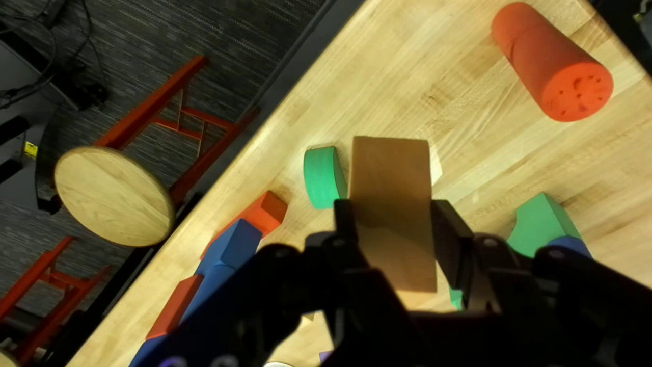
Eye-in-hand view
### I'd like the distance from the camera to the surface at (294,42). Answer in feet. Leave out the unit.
4.4

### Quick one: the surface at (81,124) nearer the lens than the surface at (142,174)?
Nope

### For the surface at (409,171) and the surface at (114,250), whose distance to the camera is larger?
surface at (114,250)

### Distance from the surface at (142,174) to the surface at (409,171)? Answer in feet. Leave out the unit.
3.0

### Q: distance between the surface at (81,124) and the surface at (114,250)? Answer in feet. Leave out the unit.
2.9

